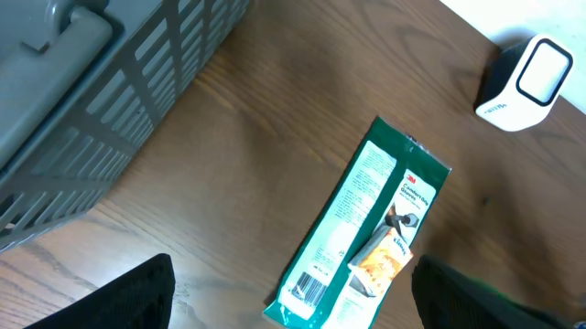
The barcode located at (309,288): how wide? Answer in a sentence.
From the image, the width of the barcode located at (309,288) is estimated at 3.6 centimeters.
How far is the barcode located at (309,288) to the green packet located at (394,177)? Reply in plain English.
Straight-line distance, the barcode located at (309,288) to the green packet located at (394,177): 18.7 centimeters.
